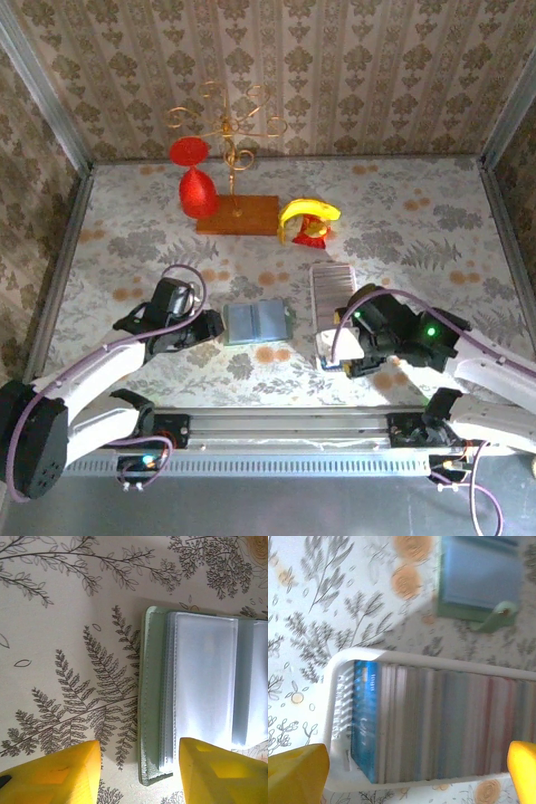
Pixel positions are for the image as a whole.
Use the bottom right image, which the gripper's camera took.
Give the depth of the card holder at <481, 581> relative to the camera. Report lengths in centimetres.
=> 22.0cm
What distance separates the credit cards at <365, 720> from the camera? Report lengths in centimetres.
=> 16.5cm
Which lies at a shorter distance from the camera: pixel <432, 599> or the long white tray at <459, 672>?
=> the long white tray at <459, 672>
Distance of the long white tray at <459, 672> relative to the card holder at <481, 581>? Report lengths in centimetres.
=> 11.3cm
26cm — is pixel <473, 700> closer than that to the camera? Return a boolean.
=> true
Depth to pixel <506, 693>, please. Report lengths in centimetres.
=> 18.3cm
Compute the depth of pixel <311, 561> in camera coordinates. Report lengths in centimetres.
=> 18.1cm
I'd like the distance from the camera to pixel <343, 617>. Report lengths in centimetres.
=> 19.2cm
